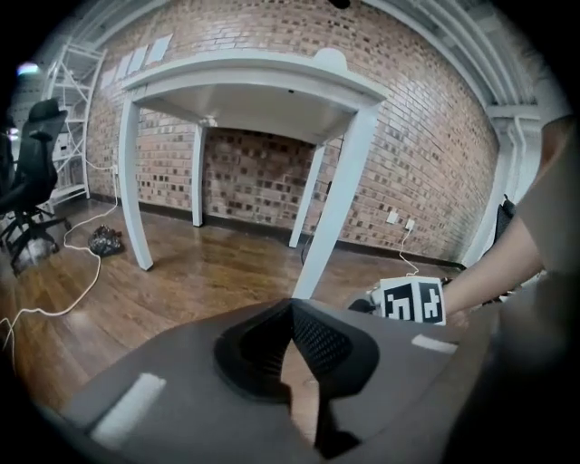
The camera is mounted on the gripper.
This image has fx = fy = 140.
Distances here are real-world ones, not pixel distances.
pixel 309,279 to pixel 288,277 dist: 268 mm
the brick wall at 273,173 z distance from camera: 843 mm
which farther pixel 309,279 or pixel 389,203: Pixel 389,203
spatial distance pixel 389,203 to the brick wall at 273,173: 925 mm
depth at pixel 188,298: 434 mm
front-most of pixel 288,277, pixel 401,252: Pixel 288,277
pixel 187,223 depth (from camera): 918 mm
